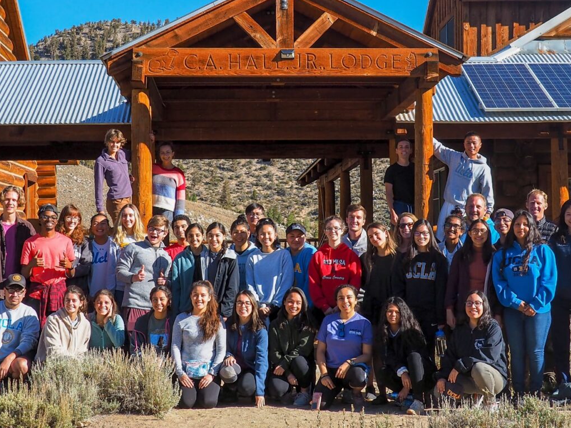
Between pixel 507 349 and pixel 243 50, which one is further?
pixel 243 50

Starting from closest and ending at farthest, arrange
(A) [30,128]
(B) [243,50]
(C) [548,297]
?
(C) [548,297] → (B) [243,50] → (A) [30,128]

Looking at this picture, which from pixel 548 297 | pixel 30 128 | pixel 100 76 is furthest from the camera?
pixel 100 76

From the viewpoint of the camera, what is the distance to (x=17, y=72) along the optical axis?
47.6ft

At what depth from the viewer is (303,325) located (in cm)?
759

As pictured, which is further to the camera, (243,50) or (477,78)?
(477,78)

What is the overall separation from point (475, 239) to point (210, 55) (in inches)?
143

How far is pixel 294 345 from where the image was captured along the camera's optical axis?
759 cm

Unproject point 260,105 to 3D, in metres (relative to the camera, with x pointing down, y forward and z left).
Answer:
(-1.64, 12.14, 0.37)

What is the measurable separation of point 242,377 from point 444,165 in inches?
314

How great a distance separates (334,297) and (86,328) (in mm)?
2318

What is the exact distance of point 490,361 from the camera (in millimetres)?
6895

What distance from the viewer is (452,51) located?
9002 mm

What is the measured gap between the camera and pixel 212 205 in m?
40.5

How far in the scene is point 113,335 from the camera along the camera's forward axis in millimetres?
7558

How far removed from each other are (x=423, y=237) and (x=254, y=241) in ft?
6.83

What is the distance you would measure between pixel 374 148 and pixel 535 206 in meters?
6.56

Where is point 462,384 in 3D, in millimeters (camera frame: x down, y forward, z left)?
(1468, 6958, -1531)

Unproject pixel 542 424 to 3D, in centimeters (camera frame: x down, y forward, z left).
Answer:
(154, 590, -188)

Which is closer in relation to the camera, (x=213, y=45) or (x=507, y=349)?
(x=507, y=349)

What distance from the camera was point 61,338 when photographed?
7.35m

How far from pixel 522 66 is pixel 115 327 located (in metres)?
8.79

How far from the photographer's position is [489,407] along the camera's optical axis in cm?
653
